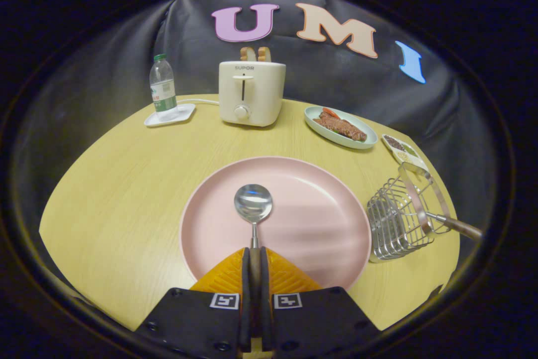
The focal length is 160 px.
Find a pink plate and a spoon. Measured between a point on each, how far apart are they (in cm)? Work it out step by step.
Pink plate: at (314, 224), depth ≈ 18.2 cm
Spoon: at (253, 203), depth ≈ 18.6 cm
Offset in the image plane ≈ 7.9 cm
Depth offset = 18.6 - 18.2 = 0.4 cm
Total distance = sqrt(offset in the image plane^2 + depth offset^2) = sqrt(7.9^2 + 0.4^2) = 7.9 cm
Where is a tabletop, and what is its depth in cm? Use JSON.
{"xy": [124, 174], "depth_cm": 22.4}
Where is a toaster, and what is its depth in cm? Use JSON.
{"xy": [251, 93], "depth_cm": 26.4}
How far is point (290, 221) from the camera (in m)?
0.185
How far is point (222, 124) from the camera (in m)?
0.344
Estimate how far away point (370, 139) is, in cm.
33.8
